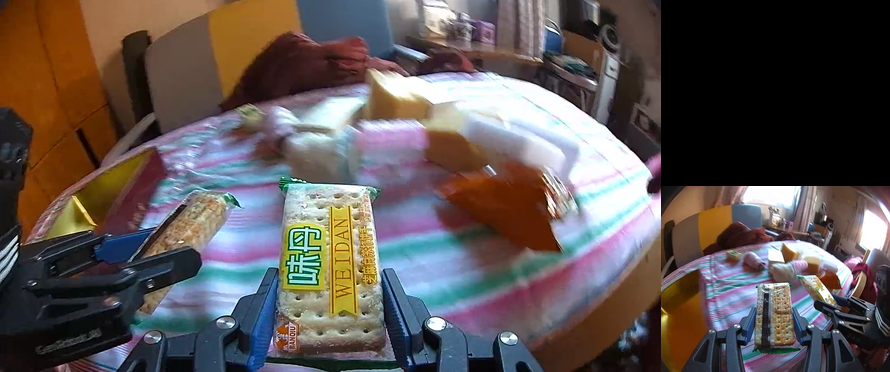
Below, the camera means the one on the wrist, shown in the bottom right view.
(1) How far off is the spot at <702, 272> from whoever took this picture (centimetres)?
Solution: About 25.5 centimetres
(2) How far does the spot at <826, 270> sit from the cracker pack at <774, 314> (centimetres)?
Solution: About 28.6 centimetres
(3) how far behind the striped tablecloth at <729, 295>, depth-wise, is the pink roller at <754, 260> (centimetres)?
Solution: About 8.1 centimetres
(4) How far off is the sock at <784, 271> from whoever took this picture (centimetres)?
Solution: About 25.2 centimetres
(5) Can you tell how far the cracker pack at <774, 314> is from the camera (centimetres)?
Solution: About 10.6 centimetres
(6) As seen in the photo, which lies farther from the camera: the spot at <701, 302> or the spot at <844, 251>?
Solution: The spot at <844, 251>
(7) How far into the scene is the spot at <769, 292>, counting from the camera (centimetres)?
Solution: About 12.9 centimetres
(8) depth of the spot at <800, 262>
Answer in centimetres.
Solution: About 28.4 centimetres
